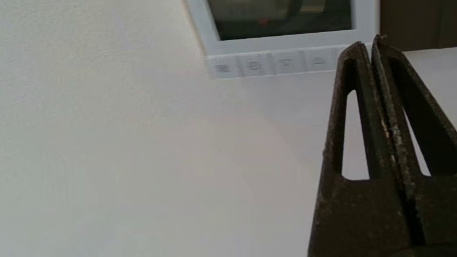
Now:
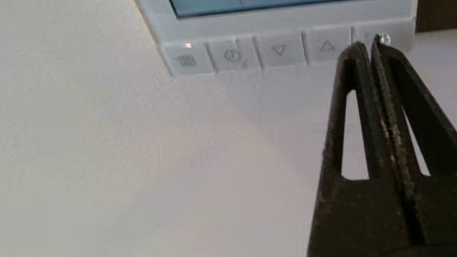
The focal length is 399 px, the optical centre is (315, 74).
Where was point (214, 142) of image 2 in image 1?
[237, 131]
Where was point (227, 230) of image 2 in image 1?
[242, 208]
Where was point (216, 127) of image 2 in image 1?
[239, 119]
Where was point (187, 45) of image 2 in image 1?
[225, 58]
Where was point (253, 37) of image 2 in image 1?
[269, 53]
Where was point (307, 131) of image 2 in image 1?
[306, 124]
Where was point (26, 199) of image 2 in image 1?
[90, 173]
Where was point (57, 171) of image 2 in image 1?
[118, 151]
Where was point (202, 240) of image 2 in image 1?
[222, 216]
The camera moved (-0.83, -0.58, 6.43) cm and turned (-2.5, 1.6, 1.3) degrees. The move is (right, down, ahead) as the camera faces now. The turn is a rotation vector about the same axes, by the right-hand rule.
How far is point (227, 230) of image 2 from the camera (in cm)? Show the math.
Same point in image 1: (242, 208)
Lens distortion: small
With the camera's turn undone = (242, 208) rotated by (2.5, -1.6, -1.3) degrees = (234, 191)
Shift in y = 191 - 230 = -39 px
Pixels from centre = 191 - 74 = 117 px
Depth = (focal length · move down - pixels from centre · move ahead) / shift = (399 · (-0.58) - 117 · 6.43) / (-39) = (-231.42 - 752.31) / (-39) = -983.73 / (-39) = 25.2 cm
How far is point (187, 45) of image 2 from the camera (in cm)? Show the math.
Same point in image 1: (225, 58)
Lens distortion: small
With the camera's turn undone = (225, 58) rotated by (2.5, -1.6, -1.3) degrees = (212, 43)
Shift in x = 212 - 187 = 25 px
Pixels from centre = 212 - 315 = -103 px
Depth = (focal length · move right - pixels from centre · move ahead) / shift = (399 · (-0.83) - (-103) · 6.43) / 25 = (-331.17 - (-662.29)) / 25 = 331.12 / 25 = 13.2 cm
